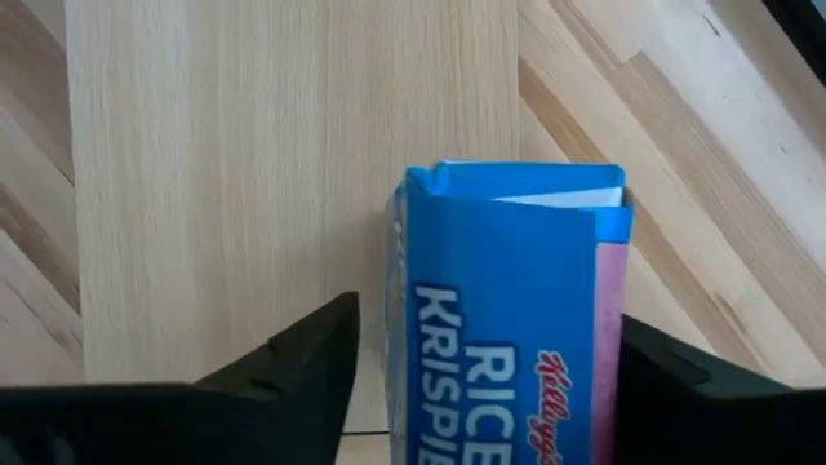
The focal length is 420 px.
| gripper aim correction toward the blue cereal box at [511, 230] | 0 cm to the right / 4 cm up. |
| lens-to-blue cereal box distance | 6 cm. |
